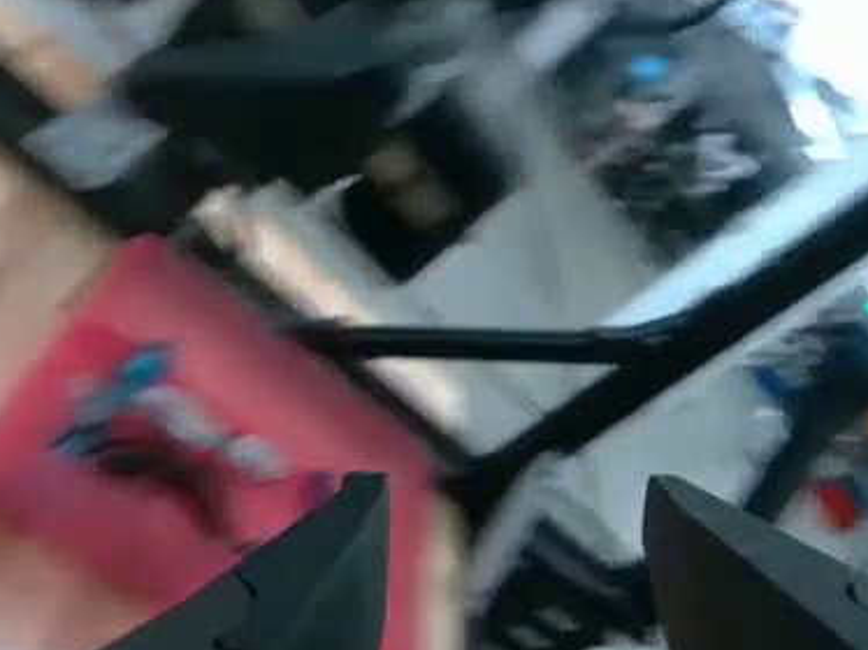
<question>Lateral offset, tool tip to the pink bin at (54, 425)?
1) left by 0.235 m 2) right by 0.235 m</question>
<answer>1) left by 0.235 m</answer>
<question>Question for the scene: gripper goes 0.19 m ahead in its facing direction — is the pink bin at (54, 425) still beyond it?
1) No 2) Yes</question>
<answer>2) Yes</answer>
